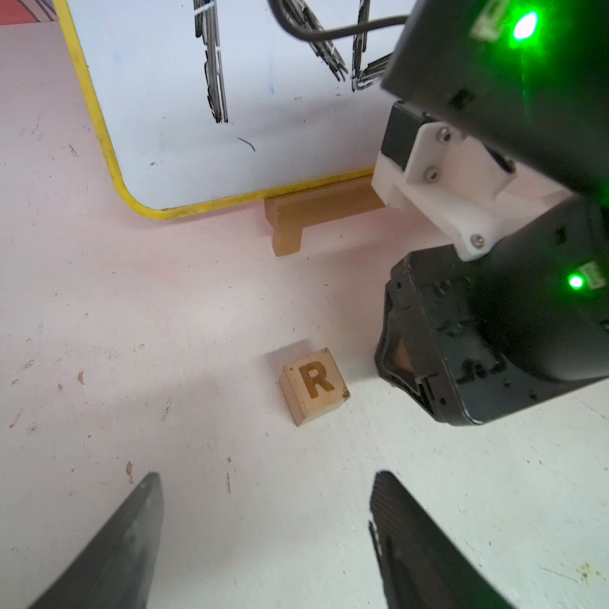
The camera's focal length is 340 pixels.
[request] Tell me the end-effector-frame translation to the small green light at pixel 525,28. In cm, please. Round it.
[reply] Right: 5 centimetres, up: 10 centimetres, forward: 2 centimetres.
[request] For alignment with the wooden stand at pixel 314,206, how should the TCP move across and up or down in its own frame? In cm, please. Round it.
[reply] Right: 3 centimetres, up: 4 centimetres.
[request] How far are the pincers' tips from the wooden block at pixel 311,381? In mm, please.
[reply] ~98 millimetres.
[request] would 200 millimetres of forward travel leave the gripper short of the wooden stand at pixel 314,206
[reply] Nope.
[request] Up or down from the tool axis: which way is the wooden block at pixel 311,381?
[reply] Down.
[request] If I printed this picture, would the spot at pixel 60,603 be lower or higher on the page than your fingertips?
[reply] Lower.
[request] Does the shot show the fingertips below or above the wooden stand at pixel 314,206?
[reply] Below.
